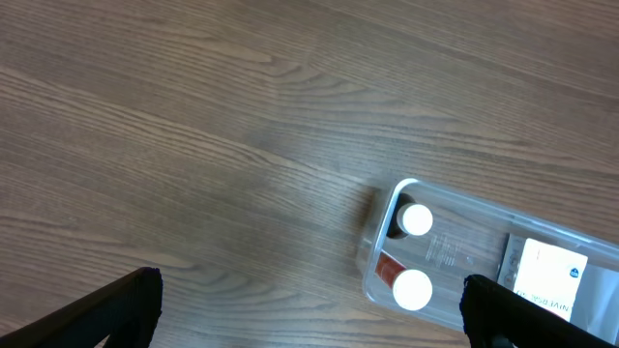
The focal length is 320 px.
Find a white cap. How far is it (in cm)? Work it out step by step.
Pixel: (411, 283)
Opposite edges: (412, 270), (412, 309)
Span in the image = 309 - 270 = 39 px
True span ≈ 3.3 cm
Depth = focal length * true span / span in the image = 320 * 3.3 / 39 = 27.1 cm
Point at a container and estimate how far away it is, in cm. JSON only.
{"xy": [471, 242], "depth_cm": 41.8}
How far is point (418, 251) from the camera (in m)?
0.41
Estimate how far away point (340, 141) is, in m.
0.41
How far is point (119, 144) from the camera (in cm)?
39.1
